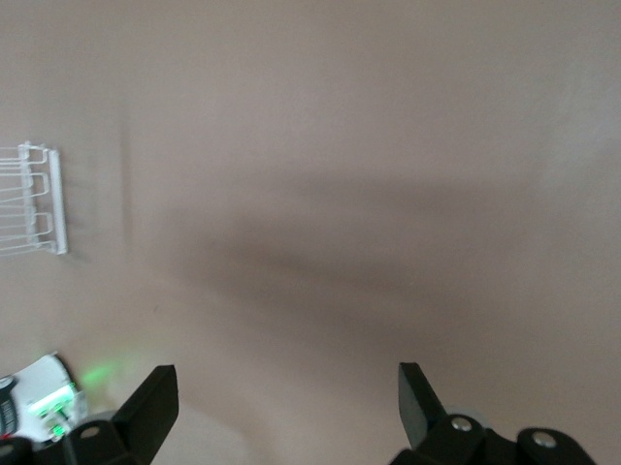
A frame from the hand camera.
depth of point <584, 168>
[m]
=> 0.348 m
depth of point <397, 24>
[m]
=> 0.408 m
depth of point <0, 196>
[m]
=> 0.944 m
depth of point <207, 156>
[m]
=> 0.582 m
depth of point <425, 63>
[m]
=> 0.401 m
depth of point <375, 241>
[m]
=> 0.468 m
